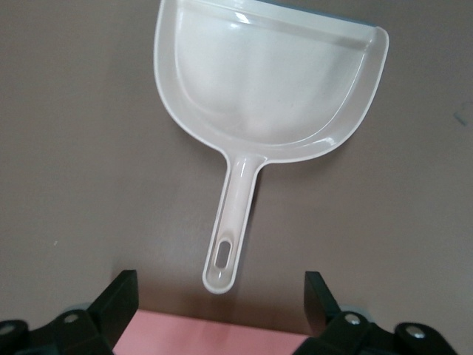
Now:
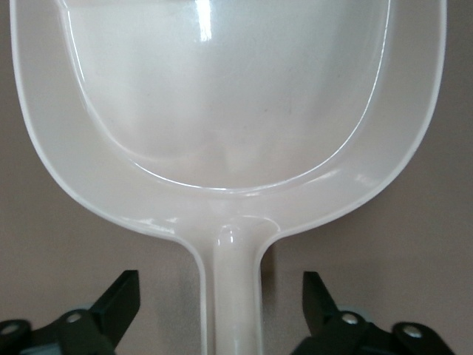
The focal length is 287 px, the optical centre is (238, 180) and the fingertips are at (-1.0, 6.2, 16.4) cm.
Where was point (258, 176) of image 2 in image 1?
[264, 137]
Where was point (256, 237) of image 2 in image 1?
[256, 162]
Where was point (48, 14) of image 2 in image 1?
[173, 9]
